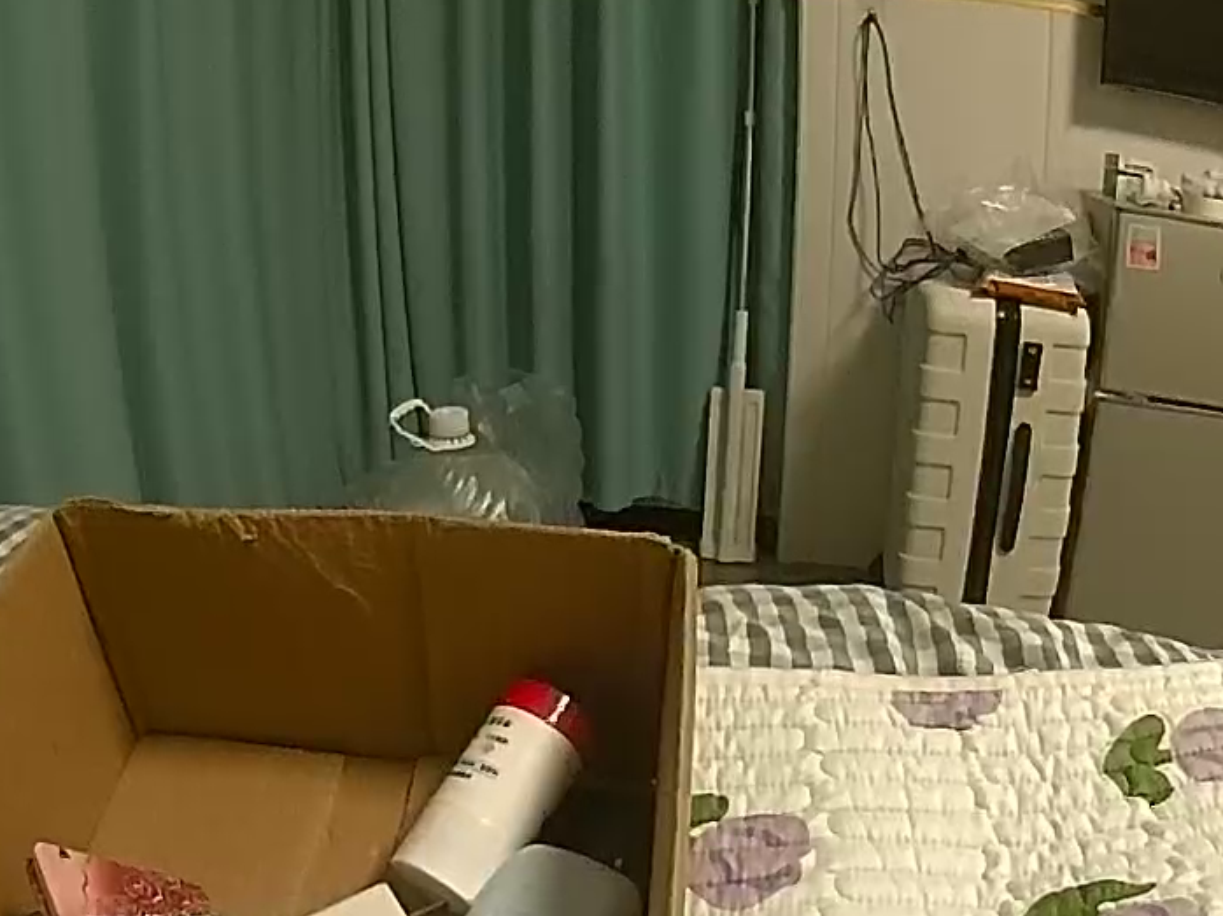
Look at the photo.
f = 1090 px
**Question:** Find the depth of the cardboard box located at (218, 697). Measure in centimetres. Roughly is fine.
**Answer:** The camera is 39 centimetres from the cardboard box located at (218, 697).

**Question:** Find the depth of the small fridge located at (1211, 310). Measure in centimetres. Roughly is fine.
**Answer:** The camera is 146 centimetres from the small fridge located at (1211, 310).

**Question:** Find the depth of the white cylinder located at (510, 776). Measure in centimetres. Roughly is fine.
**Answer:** The camera is 34 centimetres from the white cylinder located at (510, 776).

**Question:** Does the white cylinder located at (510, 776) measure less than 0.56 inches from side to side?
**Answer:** No.

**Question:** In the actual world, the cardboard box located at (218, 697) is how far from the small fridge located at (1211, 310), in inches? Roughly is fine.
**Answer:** 63 inches

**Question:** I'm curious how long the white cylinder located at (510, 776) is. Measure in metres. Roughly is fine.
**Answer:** Looks like 0.08 metres.

